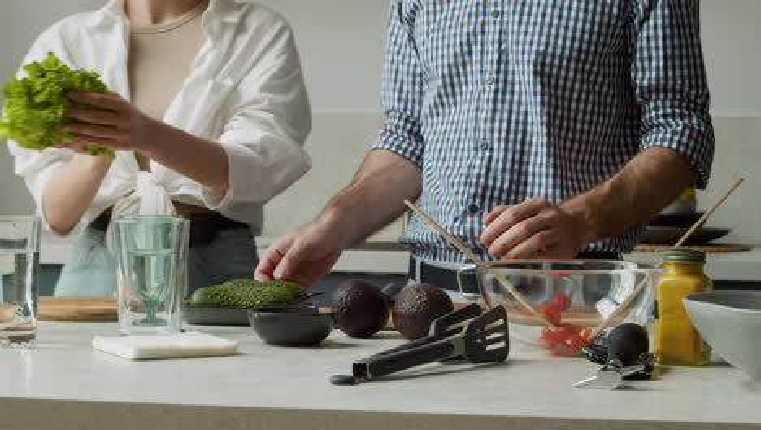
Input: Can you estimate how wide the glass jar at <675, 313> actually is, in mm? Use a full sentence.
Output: The estimated width of the glass jar at <675, 313> is 69 mm.
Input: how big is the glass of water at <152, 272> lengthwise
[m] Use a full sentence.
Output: Based on the photo, the length of the glass of water at <152, 272> is estimated at 0.153 m.
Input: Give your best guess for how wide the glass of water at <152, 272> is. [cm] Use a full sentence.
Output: To fit around the glass of water at <152, 272>, the fingers should spread 8.9 cm.
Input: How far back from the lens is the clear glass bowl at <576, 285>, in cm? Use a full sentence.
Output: The distance between the lens and the clear glass bowl at <576, 285> is 191.2 cm.
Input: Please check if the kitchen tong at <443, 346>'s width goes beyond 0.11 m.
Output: no
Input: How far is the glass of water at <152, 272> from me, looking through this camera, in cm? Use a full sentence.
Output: The distance between the lens and the glass of water at <152, 272> is 201.8 cm.
